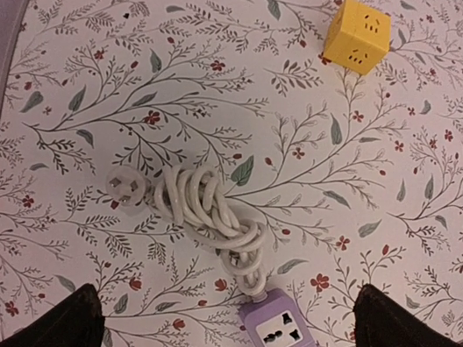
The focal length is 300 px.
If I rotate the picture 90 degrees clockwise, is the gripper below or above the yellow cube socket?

Above.

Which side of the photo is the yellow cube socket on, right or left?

Right.

